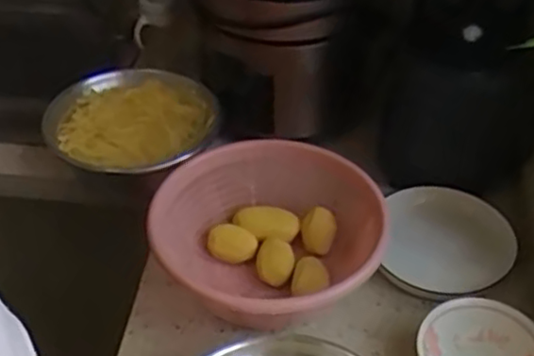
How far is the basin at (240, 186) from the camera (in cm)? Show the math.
Endpoints: (146, 235), (387, 235)
Real size: about 30.9 cm
Size in the image = 387 - 146 = 241 px
Focal length: about 670 px
Distance = focal length * real size / size in the image = 670 * 30.9 / 241 = 85.9 cm
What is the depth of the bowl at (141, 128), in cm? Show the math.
Endpoints: (41, 122), (219, 122)
Real size: about 26.3 cm
Size in the image = 219 - 41 = 178 px
Distance = focal length * real size / size in the image = 670 * 26.3 / 178 = 99.0 cm
